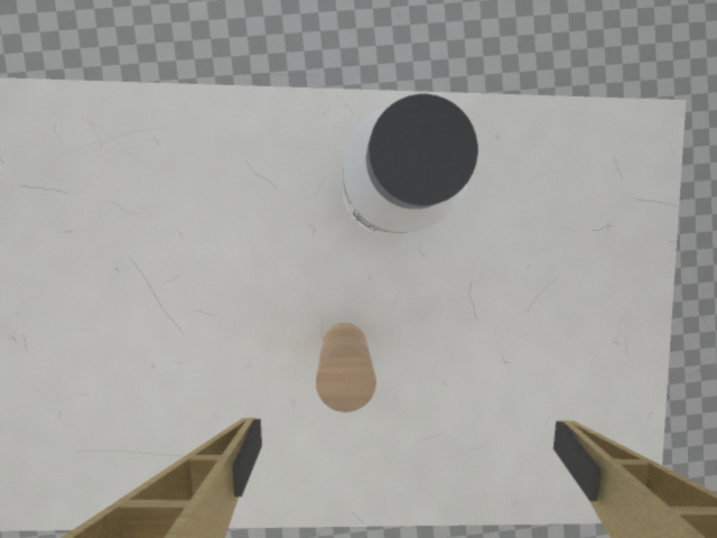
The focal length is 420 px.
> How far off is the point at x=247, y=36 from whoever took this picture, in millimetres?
200
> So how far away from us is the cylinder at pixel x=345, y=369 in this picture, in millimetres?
154
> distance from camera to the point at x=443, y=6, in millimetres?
203
